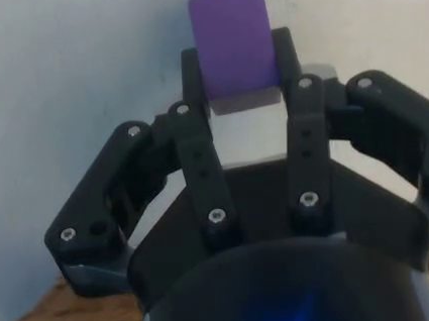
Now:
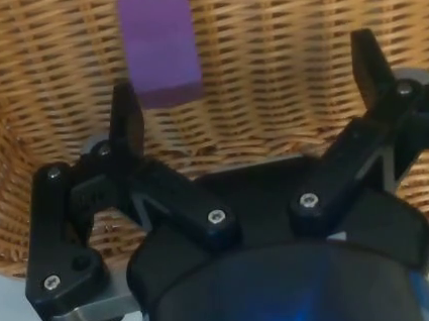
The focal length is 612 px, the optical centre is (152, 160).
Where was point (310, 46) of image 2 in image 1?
out of view
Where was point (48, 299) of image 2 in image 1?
moved
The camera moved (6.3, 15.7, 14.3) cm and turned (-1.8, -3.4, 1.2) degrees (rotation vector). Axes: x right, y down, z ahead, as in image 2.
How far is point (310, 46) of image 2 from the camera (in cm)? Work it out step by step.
Same point in image 1: out of view, so can't triangulate
Depth by eye ~ 28.1 cm
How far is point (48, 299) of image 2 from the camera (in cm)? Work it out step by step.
Same point in image 1: it moved, so can't triangulate
Depth by eye ~ 14.3 cm
